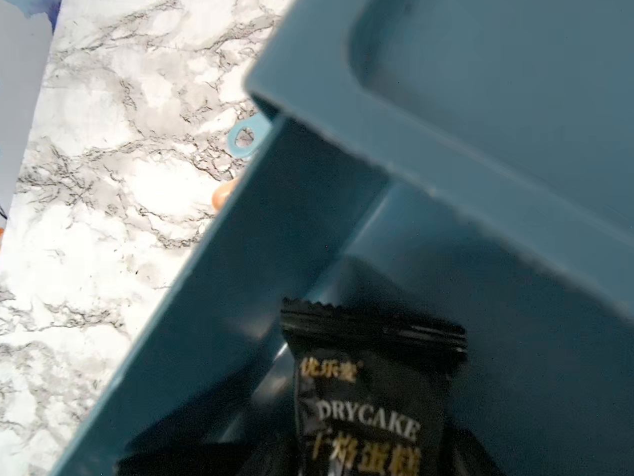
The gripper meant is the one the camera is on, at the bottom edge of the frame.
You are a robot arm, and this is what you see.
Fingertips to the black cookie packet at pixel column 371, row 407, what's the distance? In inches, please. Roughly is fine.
1 inch.
